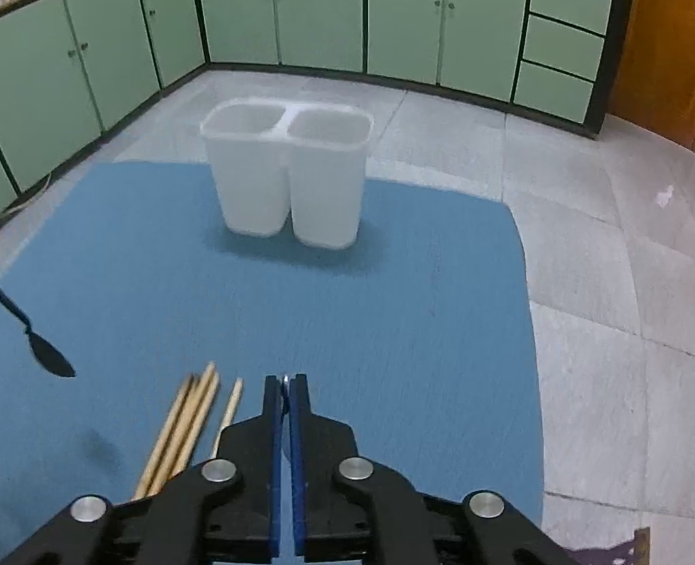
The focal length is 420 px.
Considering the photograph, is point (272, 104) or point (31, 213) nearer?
point (272, 104)

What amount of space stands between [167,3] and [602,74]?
2106 millimetres

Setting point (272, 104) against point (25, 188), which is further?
point (25, 188)

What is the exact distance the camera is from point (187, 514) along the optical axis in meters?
0.06

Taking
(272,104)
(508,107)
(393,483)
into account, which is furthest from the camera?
(508,107)

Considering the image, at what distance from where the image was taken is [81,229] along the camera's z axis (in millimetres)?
434

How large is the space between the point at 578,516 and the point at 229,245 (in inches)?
33.61

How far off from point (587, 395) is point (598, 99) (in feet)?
4.74

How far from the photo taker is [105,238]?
0.42 meters

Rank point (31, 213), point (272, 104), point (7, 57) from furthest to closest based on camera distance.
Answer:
point (31, 213) → point (7, 57) → point (272, 104)

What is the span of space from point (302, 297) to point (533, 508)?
267 millimetres

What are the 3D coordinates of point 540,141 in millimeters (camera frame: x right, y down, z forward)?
(881, -615, 1663)

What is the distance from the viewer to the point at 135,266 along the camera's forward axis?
39.6 cm

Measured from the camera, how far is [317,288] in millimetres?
386

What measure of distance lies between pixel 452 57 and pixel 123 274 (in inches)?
72.41

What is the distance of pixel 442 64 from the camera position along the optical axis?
69.29 inches

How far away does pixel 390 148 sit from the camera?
1.53 metres

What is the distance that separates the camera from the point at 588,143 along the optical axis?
170.6 centimetres

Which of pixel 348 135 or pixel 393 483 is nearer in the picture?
pixel 393 483

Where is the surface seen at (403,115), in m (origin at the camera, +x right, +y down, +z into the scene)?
(0.262, -0.719, 1.724)

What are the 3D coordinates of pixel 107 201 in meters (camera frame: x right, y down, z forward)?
(-0.304, -0.106, 0.469)

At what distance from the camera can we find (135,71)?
1.59 m

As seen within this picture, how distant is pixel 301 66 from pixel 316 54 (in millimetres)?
122
